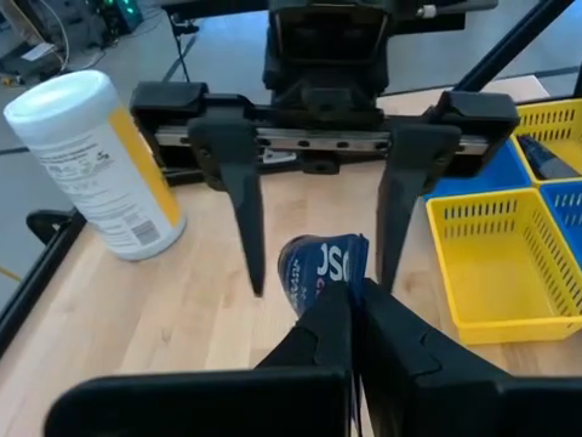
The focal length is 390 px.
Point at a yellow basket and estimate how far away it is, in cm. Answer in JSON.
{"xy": [520, 298], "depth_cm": 37.4}
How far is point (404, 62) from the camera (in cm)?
263.9
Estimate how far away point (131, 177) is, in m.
0.44
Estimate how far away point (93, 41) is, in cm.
386.5
